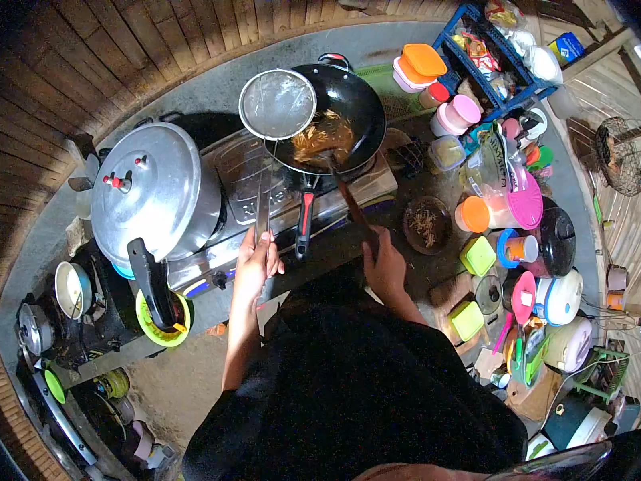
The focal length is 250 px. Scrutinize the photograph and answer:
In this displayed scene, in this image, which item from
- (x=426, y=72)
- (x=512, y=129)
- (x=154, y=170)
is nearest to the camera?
(x=154, y=170)

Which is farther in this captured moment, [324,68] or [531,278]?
[531,278]

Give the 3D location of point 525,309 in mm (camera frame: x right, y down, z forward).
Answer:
(824, 266, 698)

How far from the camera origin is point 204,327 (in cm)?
72.5

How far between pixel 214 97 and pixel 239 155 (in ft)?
0.706

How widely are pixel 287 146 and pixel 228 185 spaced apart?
18.7 cm

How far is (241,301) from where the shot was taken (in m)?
0.344

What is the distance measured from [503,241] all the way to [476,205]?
16.1 cm

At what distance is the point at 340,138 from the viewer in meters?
0.611

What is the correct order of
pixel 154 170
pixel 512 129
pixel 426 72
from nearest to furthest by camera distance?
pixel 154 170, pixel 512 129, pixel 426 72

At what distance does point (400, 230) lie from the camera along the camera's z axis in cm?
75.3

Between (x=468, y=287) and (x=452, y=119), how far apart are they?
0.591 m

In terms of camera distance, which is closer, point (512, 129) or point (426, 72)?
point (512, 129)

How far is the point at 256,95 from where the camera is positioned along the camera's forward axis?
0.402 meters

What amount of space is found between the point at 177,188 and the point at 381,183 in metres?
0.510

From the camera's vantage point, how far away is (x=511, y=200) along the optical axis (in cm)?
59.4

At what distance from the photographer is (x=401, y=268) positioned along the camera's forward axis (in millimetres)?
429

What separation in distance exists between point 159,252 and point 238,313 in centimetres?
19.5

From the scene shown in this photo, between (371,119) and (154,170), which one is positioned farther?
(371,119)

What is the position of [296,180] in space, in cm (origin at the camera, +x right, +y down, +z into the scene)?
(-6.4, -15.6, 62.8)

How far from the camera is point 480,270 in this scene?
69.8 cm

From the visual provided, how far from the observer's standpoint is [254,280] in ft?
1.126

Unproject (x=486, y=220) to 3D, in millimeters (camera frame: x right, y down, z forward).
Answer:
(575, -75, 712)
